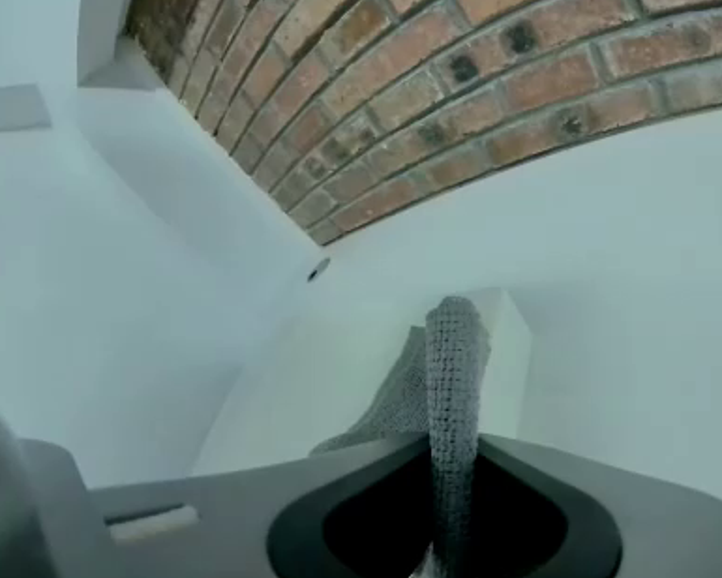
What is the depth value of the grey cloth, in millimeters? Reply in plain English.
Seen from the camera, the grey cloth lies at a depth of 82 mm.

